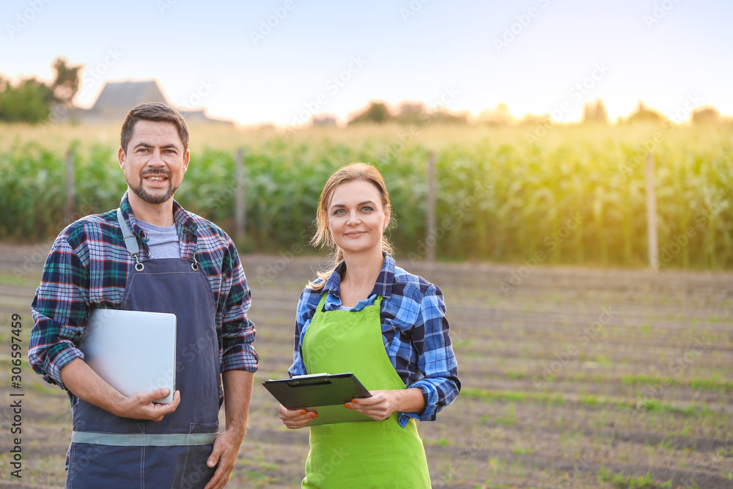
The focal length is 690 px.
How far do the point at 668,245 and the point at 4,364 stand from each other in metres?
11.4

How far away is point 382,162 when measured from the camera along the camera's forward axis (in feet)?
52.3

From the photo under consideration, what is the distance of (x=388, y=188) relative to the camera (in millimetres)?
14695

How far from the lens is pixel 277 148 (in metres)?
18.7

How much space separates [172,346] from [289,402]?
0.40 metres

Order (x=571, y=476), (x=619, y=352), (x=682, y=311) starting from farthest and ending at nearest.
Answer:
1. (x=682, y=311)
2. (x=619, y=352)
3. (x=571, y=476)

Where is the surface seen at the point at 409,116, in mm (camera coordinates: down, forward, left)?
(-5398, 29250, -1815)

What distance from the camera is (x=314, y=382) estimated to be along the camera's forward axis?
2012mm

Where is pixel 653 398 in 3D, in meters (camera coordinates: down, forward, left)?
(1.29, 5.78, -2.40)

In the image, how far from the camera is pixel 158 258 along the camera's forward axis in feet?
7.38

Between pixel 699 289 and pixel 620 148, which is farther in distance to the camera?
pixel 620 148

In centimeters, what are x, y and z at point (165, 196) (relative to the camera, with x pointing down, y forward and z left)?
(-16, 229, 67)

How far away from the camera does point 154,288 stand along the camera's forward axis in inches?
86.0

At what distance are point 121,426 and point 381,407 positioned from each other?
0.80 metres

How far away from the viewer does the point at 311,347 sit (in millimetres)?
2350

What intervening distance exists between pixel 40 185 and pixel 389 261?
625 inches

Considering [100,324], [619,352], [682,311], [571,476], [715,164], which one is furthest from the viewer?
[715,164]

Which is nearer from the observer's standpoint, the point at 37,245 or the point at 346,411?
the point at 346,411

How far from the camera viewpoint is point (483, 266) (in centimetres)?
1323

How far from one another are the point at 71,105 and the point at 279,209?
79.7 ft

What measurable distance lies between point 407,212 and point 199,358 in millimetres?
12369

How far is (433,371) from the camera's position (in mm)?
2262

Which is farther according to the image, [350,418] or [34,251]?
[34,251]
